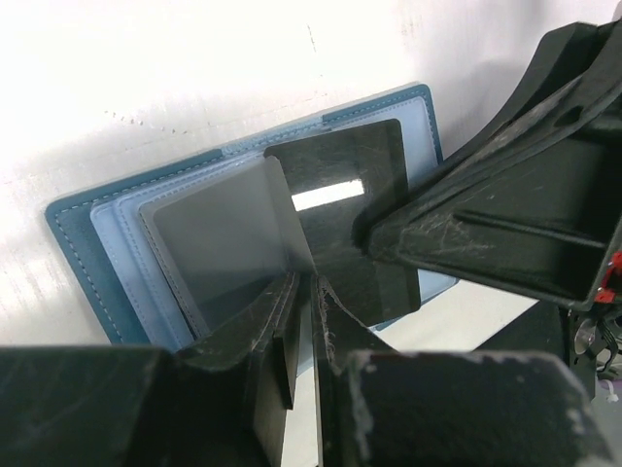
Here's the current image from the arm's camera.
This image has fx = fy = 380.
Give the distance from the end effector fingertips to the black card seen at (346, 174).
=> Approx. 0.04 m.
